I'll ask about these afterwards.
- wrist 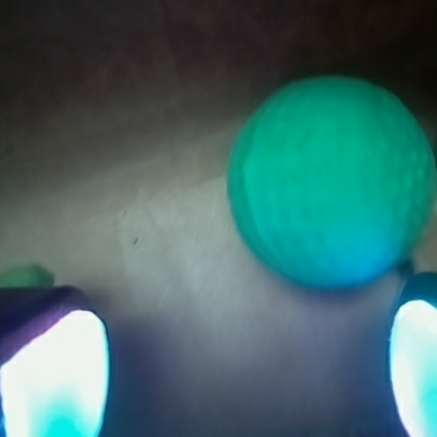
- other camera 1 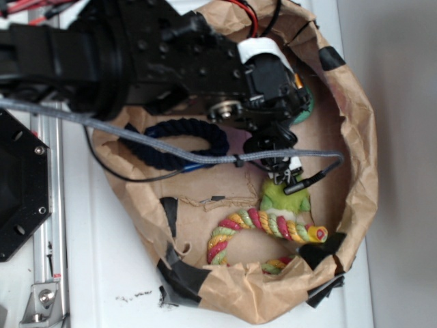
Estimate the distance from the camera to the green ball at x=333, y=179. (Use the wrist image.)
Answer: 5.9 cm.
